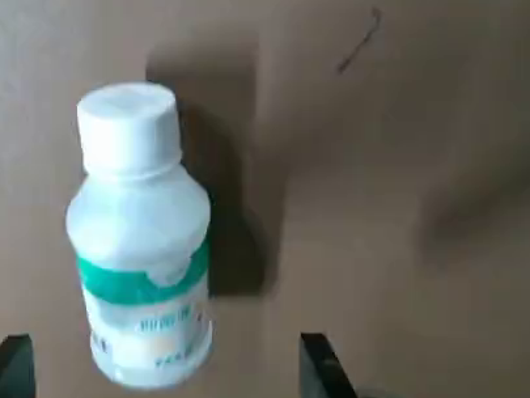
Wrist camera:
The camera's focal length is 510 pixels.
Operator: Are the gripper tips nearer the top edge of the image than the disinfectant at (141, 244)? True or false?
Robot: False
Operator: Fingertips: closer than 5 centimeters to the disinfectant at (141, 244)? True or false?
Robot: True
